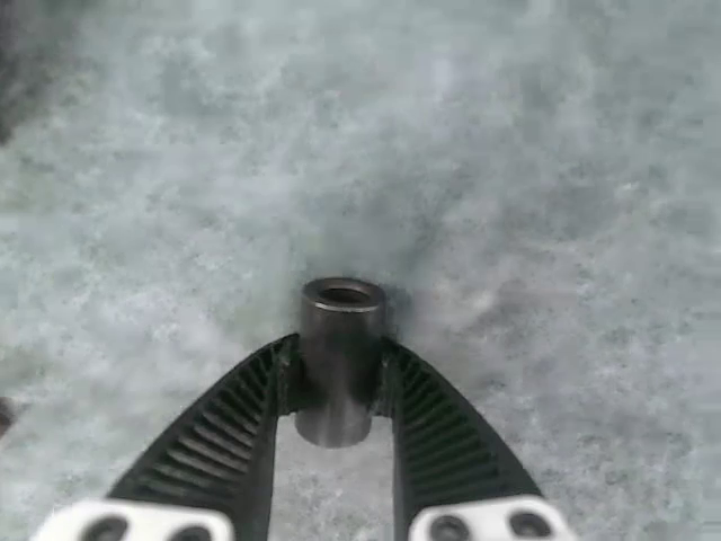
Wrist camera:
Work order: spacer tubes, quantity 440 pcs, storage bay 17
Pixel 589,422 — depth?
12.8 centimetres
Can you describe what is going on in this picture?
A gripper with two dark, ribbed fingers is holding a dark metal cylinder with a hole in its top end. Behind it is a mottled grey surface, with small dark patches at the left edge of the view. White parts with dark round fasteners are visible at the base of the fingers.
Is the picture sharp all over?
No, it looks rather soft, and the white parts at the bottom edge are blurry.
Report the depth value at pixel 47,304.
11.9 centimetres
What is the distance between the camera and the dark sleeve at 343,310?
10.4 centimetres
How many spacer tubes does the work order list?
440 pcs
